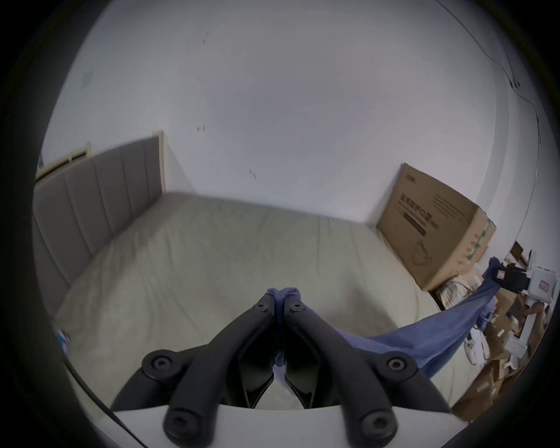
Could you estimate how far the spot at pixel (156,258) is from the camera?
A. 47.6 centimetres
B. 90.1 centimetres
A.
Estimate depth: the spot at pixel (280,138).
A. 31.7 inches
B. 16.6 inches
A.
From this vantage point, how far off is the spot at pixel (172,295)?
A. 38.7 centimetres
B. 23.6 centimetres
A.
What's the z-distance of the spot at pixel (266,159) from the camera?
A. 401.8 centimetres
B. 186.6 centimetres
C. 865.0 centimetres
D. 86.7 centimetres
D.
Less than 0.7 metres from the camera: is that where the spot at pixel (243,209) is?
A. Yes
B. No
B.
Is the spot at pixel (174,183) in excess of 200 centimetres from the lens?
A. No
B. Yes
A.
